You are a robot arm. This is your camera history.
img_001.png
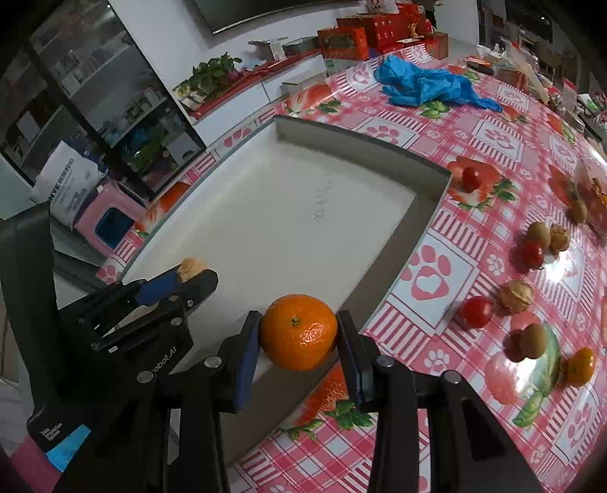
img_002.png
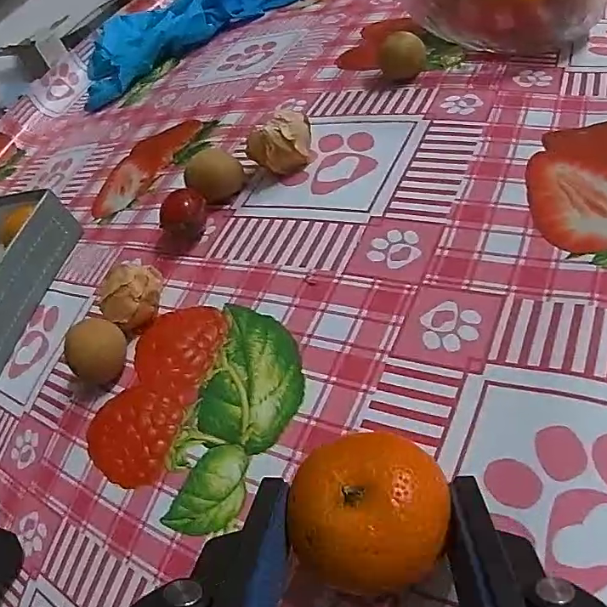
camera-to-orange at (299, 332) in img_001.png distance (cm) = 10
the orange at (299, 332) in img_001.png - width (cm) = 4
